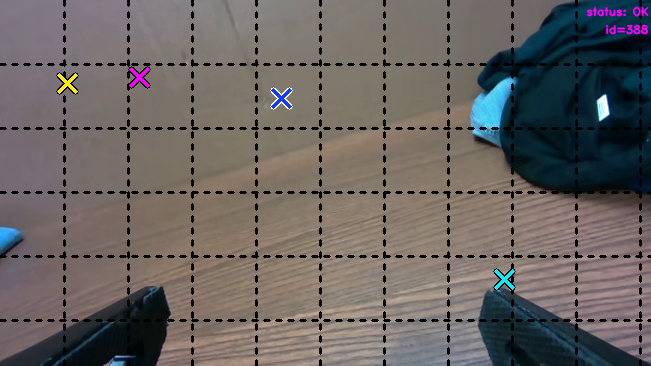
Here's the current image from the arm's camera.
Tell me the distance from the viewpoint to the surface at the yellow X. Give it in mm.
578 mm
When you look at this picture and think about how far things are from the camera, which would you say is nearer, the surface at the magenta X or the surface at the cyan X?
the surface at the cyan X
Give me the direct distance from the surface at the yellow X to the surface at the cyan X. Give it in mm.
716 mm
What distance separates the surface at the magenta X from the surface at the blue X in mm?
245 mm
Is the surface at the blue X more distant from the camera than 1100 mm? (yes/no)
no
